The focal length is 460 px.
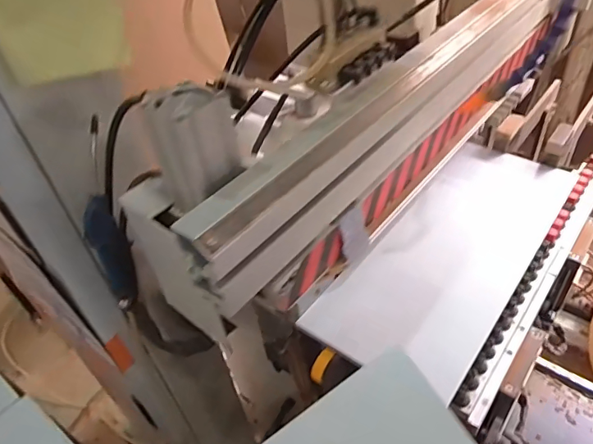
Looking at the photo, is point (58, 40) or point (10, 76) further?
point (58, 40)

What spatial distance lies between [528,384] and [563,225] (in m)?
0.555

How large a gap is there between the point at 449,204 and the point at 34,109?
613 mm

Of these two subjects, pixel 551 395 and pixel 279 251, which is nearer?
pixel 279 251

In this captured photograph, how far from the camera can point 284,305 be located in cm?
53.8

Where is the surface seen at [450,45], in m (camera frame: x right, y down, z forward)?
(0.222, -0.254, 0.658)

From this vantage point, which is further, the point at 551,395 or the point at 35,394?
the point at 35,394

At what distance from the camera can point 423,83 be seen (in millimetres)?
606

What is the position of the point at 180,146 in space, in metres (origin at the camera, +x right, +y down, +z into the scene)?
(-0.107, -0.070, 0.434)

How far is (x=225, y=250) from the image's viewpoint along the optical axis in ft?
1.369

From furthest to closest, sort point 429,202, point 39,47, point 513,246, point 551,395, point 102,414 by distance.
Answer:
point 102,414 > point 551,395 > point 429,202 > point 513,246 > point 39,47

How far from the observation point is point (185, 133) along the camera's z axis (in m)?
0.421

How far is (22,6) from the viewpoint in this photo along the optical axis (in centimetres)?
51.2

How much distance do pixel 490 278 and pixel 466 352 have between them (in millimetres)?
129

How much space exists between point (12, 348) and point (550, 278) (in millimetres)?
1946

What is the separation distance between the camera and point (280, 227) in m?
0.476

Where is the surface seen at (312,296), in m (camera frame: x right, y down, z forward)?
(0.023, 0.105, 0.648)

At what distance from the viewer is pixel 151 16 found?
0.586 metres

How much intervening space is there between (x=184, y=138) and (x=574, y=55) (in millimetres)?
2029

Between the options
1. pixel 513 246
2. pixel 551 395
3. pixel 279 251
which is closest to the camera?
pixel 279 251

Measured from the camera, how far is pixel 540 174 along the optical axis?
80.6 centimetres

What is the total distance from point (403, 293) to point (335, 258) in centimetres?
12.3

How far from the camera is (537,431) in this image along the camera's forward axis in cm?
113.9
